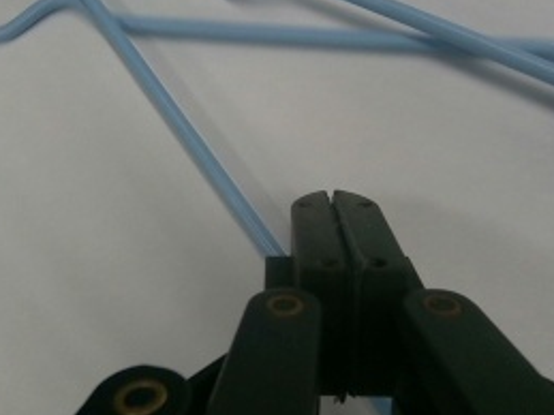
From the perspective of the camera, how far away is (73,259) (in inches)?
5.21

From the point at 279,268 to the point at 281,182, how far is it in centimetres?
4.6

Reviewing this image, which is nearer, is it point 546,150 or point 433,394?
point 433,394

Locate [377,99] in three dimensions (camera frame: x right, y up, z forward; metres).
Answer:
(0.026, 0.028, 0.121)

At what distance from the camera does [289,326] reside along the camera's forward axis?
0.206 ft

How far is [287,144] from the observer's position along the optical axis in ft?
0.409

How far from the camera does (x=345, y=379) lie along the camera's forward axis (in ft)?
0.238

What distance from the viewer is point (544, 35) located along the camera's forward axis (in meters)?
0.115

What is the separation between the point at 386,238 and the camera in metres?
0.080

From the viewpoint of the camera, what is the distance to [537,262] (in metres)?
0.106

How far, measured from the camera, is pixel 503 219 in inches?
4.32

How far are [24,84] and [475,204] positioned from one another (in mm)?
137

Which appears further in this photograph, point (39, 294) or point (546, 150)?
point (39, 294)

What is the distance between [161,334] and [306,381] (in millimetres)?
80

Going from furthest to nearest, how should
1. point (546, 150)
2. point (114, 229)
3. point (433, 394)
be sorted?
point (114, 229)
point (546, 150)
point (433, 394)

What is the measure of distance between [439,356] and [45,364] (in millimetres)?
114

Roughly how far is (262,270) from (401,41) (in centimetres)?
7.1

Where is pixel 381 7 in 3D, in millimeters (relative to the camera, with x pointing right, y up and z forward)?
(28, 54, 125)

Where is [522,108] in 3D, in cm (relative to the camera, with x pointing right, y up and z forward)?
(6.1, 2.5, 11.3)

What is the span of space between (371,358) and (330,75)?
0.261 ft

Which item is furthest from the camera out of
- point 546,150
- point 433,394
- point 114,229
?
point 114,229

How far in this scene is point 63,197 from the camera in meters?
0.137

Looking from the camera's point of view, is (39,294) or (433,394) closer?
(433,394)
